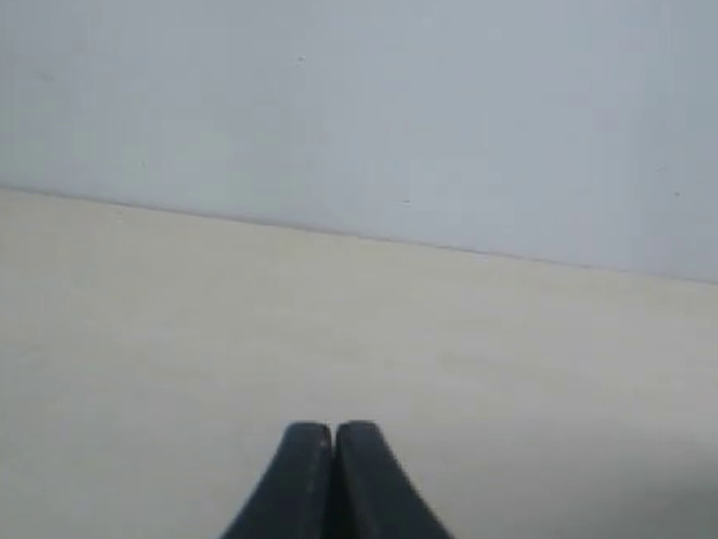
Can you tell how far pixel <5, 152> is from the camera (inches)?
About 30.3 inches.
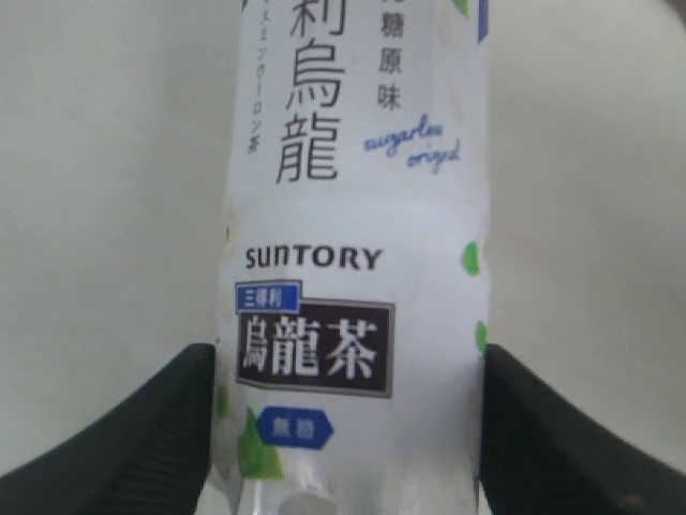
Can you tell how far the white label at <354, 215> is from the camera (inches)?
About 3.7 inches.
